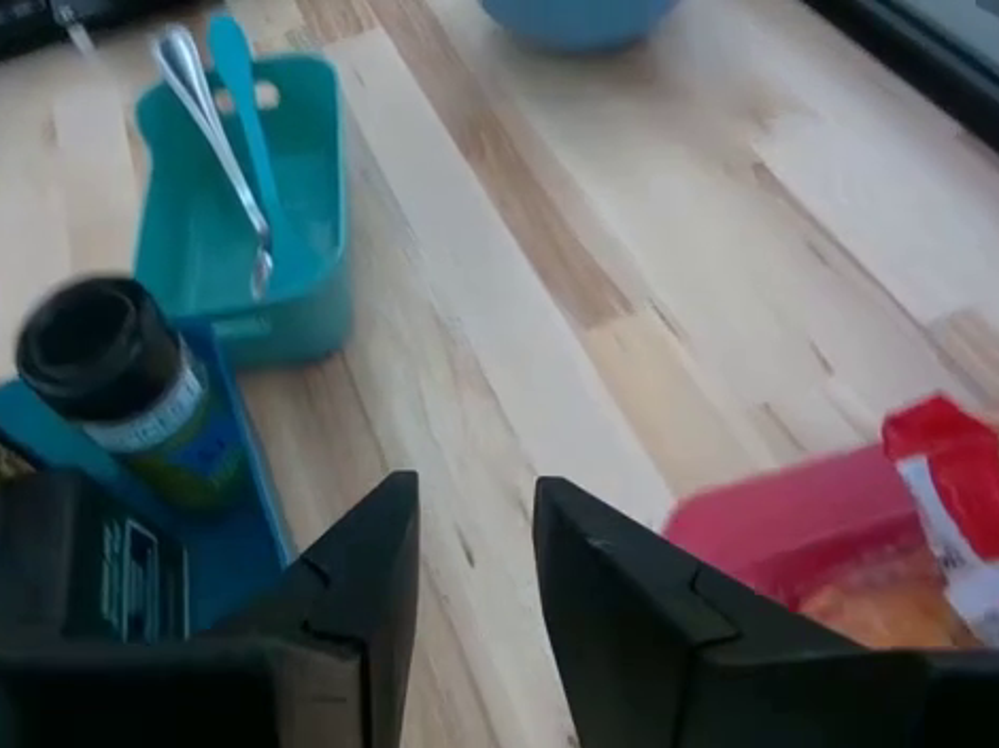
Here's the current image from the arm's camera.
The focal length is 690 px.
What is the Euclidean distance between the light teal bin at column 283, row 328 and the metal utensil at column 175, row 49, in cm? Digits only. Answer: 17
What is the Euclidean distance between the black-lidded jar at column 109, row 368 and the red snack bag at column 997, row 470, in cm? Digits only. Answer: 23
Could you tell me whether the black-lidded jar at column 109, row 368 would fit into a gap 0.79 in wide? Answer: No
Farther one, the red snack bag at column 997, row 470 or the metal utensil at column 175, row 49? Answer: metal utensil
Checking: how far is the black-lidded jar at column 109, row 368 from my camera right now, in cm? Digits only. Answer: 20
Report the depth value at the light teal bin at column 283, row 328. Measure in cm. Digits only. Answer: 29
